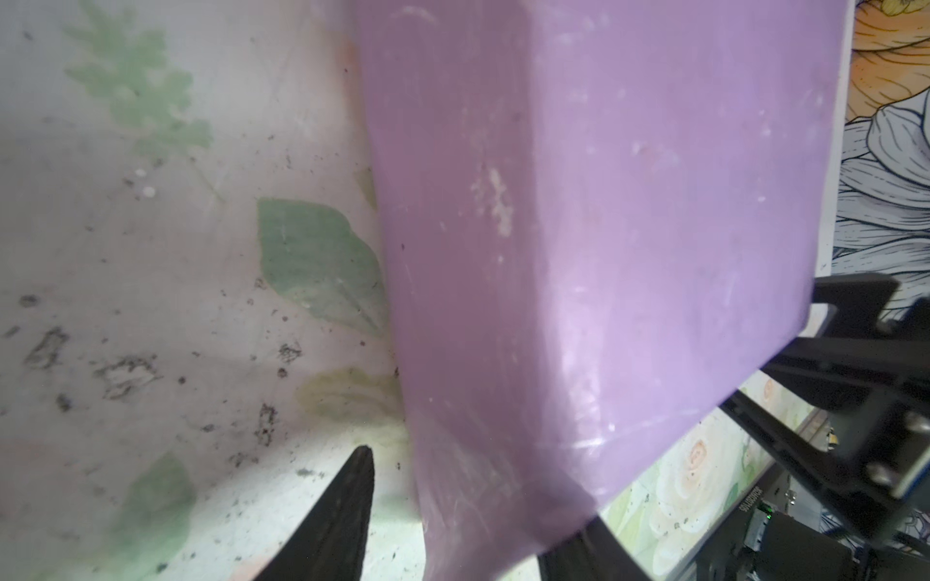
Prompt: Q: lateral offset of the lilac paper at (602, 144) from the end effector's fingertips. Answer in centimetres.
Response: right: 2.4 cm

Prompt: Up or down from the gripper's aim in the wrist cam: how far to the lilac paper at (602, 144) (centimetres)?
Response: up: 8.3 cm

